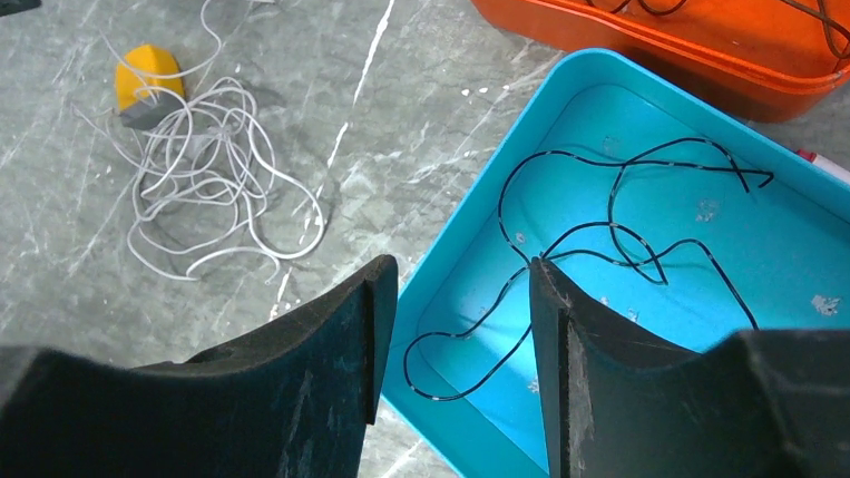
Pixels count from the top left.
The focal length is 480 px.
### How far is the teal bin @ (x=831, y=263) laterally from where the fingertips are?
6.3 inches right

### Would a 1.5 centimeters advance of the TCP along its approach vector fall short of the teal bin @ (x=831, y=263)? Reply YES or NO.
YES

